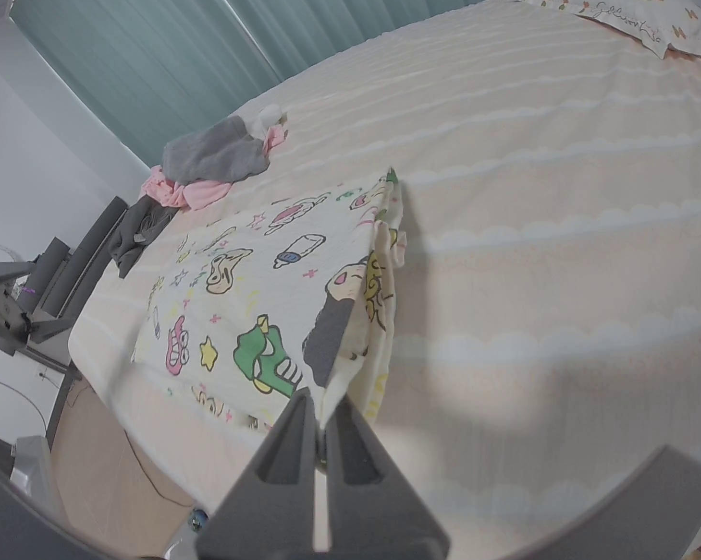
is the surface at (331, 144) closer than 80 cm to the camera Yes
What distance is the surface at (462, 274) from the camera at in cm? 15.7
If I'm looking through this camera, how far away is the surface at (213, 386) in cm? 12.4
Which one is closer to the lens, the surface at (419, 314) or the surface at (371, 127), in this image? surface at (419, 314)
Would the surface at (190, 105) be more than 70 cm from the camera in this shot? Yes
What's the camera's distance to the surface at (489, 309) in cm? 13.8
